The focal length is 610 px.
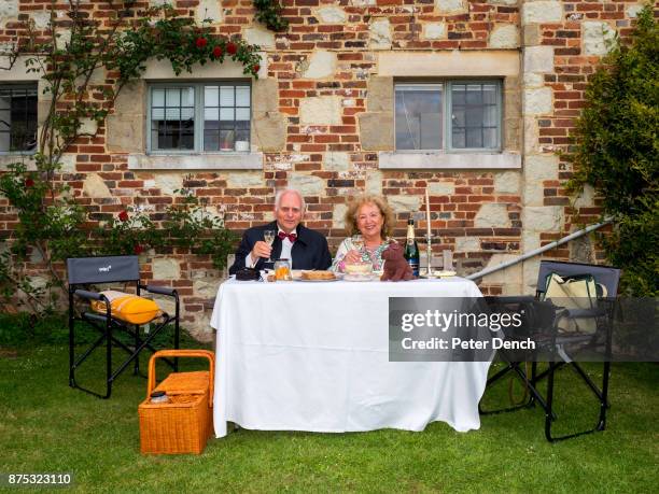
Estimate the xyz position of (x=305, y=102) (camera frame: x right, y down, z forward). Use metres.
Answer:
(-0.23, -1.35, 5.73)

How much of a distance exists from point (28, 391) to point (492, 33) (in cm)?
492

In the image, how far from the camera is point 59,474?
290 centimetres

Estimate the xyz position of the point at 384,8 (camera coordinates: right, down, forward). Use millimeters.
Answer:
(517, -2231, 5711)

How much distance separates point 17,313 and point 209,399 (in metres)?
3.38

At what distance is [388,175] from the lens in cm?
573

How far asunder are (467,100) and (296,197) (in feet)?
8.46

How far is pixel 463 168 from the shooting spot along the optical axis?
5.70m

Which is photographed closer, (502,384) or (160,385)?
(160,385)

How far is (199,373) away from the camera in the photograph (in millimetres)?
3627

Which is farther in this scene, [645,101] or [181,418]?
[645,101]

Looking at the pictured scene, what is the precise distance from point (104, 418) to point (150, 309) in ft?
2.73

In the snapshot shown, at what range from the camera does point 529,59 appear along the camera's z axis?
5602mm

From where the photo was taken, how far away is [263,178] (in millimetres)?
5770

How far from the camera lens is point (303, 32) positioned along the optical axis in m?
5.73

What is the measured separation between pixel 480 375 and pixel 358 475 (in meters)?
0.91

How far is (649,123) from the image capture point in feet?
16.2

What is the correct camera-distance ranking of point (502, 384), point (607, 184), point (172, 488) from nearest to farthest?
point (172, 488), point (502, 384), point (607, 184)

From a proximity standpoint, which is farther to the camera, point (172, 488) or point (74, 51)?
point (74, 51)

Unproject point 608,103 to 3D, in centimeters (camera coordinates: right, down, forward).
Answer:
(246, -126, 539)

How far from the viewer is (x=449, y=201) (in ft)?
18.8

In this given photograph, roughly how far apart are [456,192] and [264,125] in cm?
191

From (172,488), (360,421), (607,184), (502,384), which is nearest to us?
(172,488)
